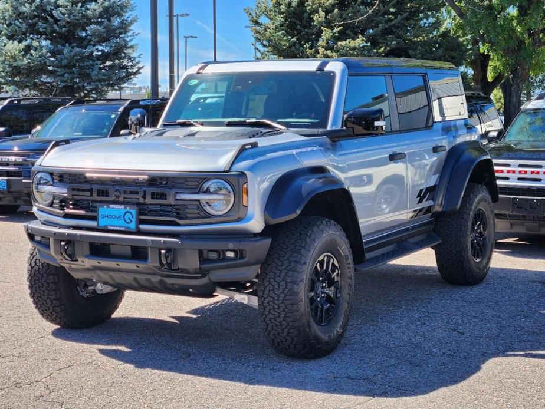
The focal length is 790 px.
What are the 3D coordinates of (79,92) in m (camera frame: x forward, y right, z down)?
(26.94, -6.58, -3.81)

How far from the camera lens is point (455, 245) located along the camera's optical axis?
721cm

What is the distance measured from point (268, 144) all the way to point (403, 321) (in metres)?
1.94

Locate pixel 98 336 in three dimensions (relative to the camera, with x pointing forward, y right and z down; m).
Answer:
(5.66, -1.24, 0.94)

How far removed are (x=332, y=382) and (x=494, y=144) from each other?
680cm

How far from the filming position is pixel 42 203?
5.36 m

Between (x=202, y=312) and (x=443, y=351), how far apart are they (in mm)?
2028

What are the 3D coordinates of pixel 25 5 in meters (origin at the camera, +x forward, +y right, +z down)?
(25.47, -7.97, -6.43)

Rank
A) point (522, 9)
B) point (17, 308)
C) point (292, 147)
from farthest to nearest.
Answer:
point (522, 9) > point (17, 308) > point (292, 147)

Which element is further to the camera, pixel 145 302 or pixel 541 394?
pixel 145 302

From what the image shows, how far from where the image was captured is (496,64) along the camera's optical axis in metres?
23.6

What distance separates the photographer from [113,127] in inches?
495

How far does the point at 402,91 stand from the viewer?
22.7 feet

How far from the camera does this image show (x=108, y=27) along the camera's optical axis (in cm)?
2586

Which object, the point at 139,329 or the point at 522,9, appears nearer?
the point at 139,329

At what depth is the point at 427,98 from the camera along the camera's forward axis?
7.33 m

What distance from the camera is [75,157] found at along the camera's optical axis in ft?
17.0

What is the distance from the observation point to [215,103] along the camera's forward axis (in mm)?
6387

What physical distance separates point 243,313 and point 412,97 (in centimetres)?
247

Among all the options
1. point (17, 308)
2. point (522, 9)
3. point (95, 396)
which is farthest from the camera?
point (522, 9)

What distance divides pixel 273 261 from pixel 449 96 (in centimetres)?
371

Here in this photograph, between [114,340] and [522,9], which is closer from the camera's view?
[114,340]

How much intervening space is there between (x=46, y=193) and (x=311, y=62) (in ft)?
7.66
